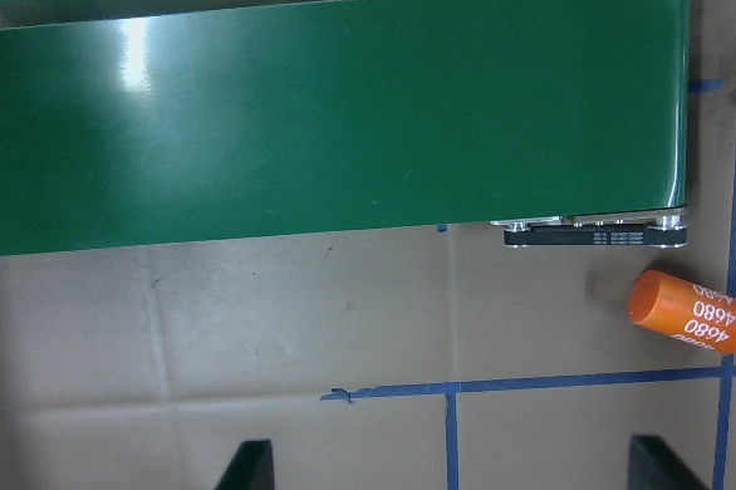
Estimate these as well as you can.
To line the gripper up with the orange cylinder located at (687,312), it needs to move 20.7 cm to the right.
The image puts the orange cylinder located at (687,312) at a depth of 45.0 cm.
